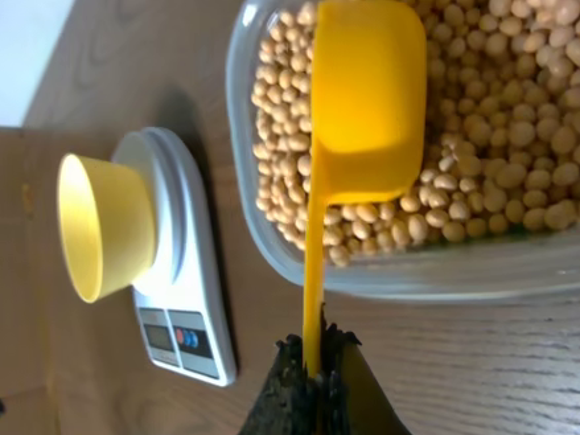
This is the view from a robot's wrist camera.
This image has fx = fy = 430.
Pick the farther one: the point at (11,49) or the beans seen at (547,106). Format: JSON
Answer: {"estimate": "point at (11,49)"}
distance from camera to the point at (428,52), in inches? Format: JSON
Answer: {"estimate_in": 5.1}
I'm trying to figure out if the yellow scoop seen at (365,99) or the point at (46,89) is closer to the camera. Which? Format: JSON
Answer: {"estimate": "yellow scoop seen at (365,99)"}
